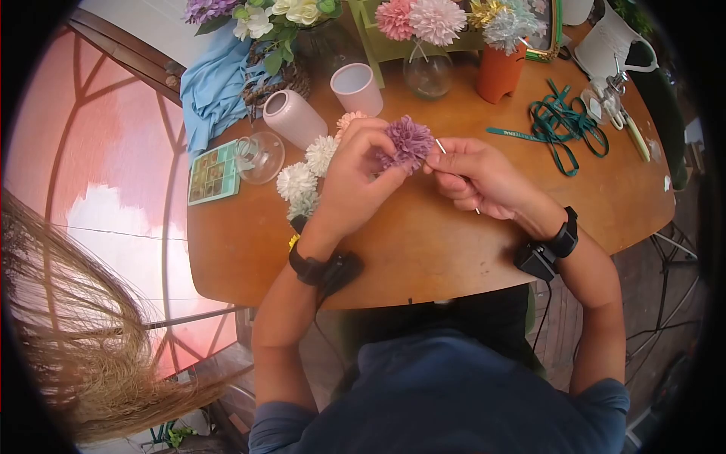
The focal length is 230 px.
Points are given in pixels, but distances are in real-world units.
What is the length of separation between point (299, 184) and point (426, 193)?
190 mm

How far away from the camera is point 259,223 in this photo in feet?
1.334

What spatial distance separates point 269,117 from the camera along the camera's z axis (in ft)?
0.905

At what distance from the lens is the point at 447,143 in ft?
0.756

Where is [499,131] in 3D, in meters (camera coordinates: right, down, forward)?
(0.224, -0.154, 0.296)

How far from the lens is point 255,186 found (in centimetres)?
41.6

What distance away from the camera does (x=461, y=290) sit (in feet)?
0.971

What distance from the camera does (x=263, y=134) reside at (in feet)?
1.276

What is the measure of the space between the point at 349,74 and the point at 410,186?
0.193m

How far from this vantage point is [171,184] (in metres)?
0.817

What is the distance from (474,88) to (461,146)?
197 millimetres

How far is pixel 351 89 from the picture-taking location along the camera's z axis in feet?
0.950

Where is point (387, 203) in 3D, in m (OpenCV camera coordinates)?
(0.043, -0.036, 0.339)

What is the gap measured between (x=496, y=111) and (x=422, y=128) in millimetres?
201

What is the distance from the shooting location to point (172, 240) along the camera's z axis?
33.56 inches

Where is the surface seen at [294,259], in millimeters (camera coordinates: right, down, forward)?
(-78, 37, 274)
